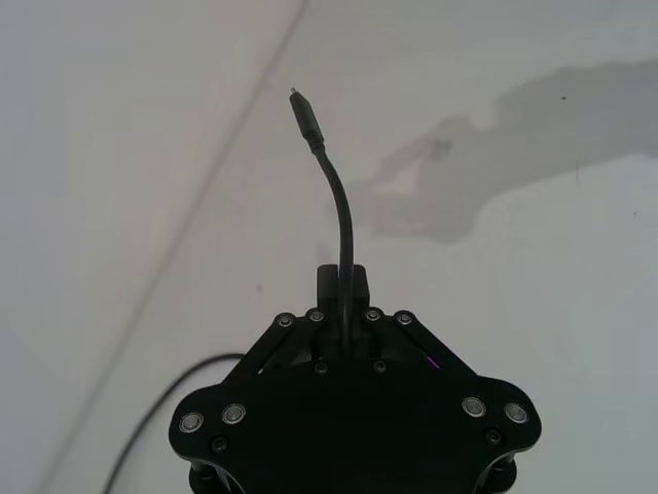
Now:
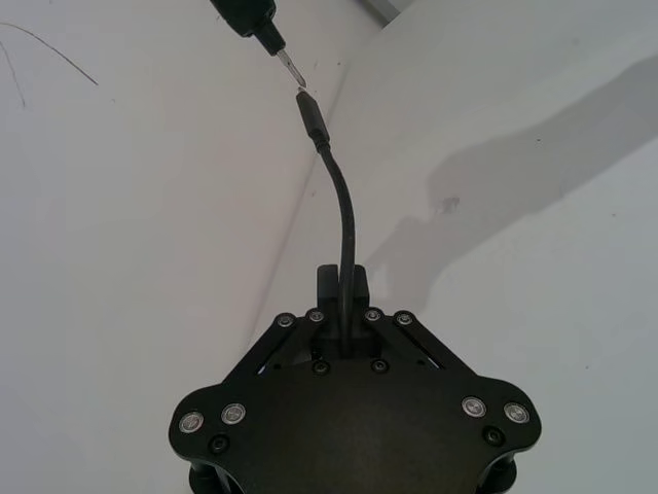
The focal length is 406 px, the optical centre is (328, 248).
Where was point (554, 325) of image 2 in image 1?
[539, 313]
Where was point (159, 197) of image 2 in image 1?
out of view
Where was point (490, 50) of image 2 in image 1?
out of view
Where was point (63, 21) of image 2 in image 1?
out of view
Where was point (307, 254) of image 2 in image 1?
[258, 134]
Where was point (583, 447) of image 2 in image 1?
[538, 455]
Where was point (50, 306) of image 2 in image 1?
out of view
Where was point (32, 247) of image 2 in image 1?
out of view
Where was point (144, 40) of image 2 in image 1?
out of view
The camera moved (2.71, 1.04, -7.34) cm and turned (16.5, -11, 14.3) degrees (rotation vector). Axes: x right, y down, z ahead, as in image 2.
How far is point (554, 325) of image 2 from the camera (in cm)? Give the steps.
Same point in image 1: (539, 313)
Lens distortion: small
Corrected for the turn = (539, 313) rotated by (-16.5, 11, -14.3) degrees = (702, 380)
Parallax in x = 702 − 554 = 148 px
Pixels from centre = 702 − 328 = 374 px
Depth = (focal length × move right − pixels from centre × move ahead) / parallax = (406 × 2.71 − 374 × (-7.34)) / 148 = (1100.26 − (-2745.16)) / 148 = 3845.42 / 148 = 26.0 cm
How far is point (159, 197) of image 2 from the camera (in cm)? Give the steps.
Same point in image 1: out of view, so can't triangulate
Depth ≈ 55.6 cm
